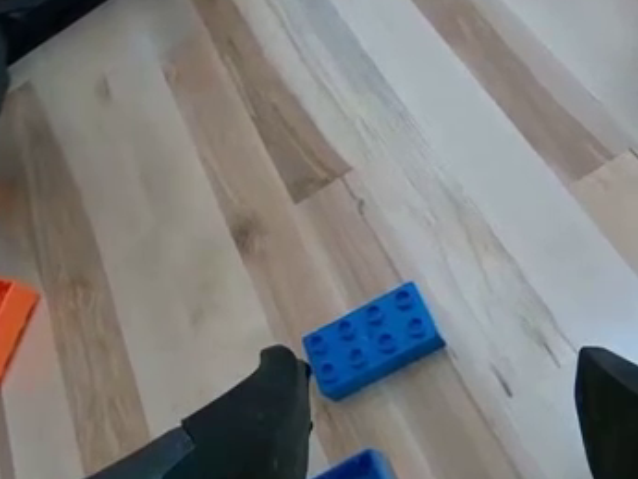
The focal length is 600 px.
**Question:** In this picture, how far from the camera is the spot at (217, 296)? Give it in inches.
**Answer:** 14.3 inches.

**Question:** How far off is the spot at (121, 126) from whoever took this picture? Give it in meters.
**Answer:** 0.464 meters.

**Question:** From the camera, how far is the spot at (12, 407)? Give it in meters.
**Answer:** 0.387 meters.

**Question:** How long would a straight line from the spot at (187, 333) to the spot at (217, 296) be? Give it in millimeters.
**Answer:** 27 millimeters.

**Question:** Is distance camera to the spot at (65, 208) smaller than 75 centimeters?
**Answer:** Yes.

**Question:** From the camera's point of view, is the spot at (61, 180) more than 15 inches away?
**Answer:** Yes.

